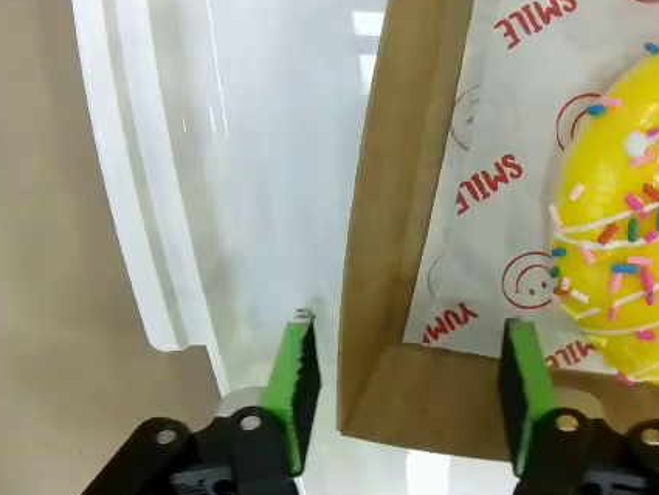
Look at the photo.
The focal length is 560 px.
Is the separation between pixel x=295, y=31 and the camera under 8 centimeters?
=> nope
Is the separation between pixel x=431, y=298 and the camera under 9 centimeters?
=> nope
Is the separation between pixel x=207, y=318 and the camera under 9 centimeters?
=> nope
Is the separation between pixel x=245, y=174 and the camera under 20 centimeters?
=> yep
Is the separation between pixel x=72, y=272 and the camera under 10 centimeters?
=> nope
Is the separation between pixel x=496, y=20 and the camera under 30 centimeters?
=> yep
